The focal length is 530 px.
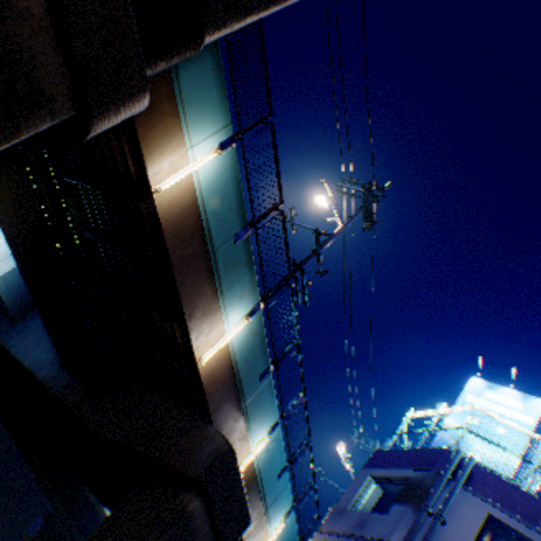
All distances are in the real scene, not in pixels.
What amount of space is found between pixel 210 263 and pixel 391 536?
1082cm

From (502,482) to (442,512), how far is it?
2.40 meters

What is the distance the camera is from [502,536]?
60.6 ft

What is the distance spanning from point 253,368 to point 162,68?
378 inches

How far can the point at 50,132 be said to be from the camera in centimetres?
822

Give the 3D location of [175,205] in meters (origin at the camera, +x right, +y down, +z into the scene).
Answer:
(-2.10, -1.45, 11.06)

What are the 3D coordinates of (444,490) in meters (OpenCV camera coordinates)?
(5.22, 6.75, 18.95)

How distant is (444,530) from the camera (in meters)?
18.0

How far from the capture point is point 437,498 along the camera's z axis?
61.5 ft

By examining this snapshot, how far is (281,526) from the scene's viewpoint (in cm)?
2125

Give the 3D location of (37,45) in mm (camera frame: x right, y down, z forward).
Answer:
(-3294, -3177, 6664)

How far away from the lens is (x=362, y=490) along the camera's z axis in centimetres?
2140

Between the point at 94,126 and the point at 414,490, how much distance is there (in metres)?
16.2

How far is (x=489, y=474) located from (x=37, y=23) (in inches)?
744

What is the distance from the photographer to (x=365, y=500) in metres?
21.4

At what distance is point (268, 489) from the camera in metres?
19.3

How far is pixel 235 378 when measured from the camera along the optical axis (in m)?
15.3
